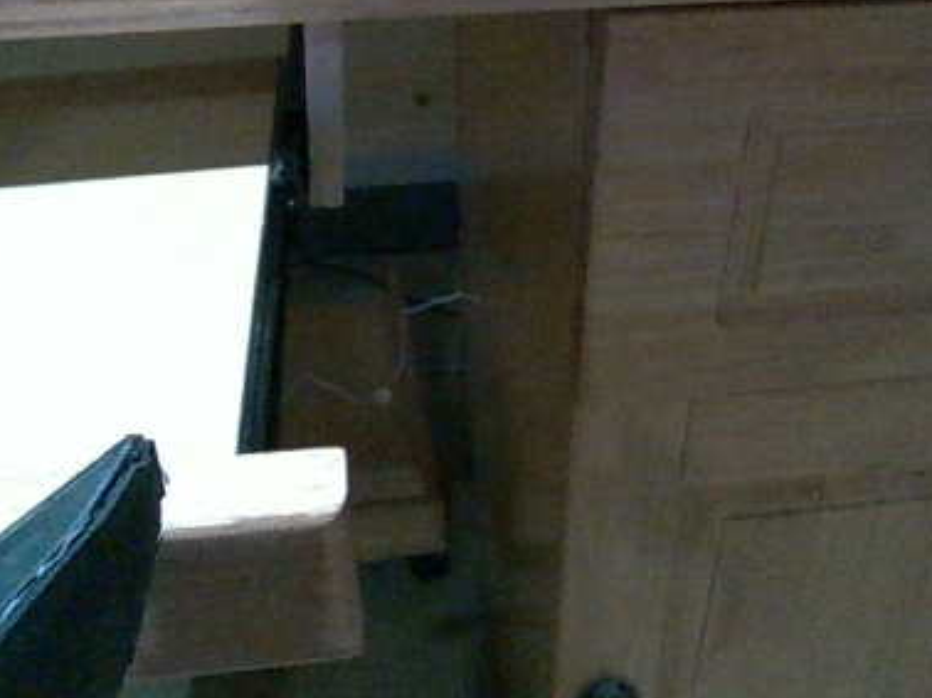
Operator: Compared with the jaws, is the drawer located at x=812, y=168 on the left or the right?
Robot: right
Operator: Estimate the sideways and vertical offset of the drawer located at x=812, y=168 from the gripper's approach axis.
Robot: 13.4 centimeters right, 10.4 centimeters down
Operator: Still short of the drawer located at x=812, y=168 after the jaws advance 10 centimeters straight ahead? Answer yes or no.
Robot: yes
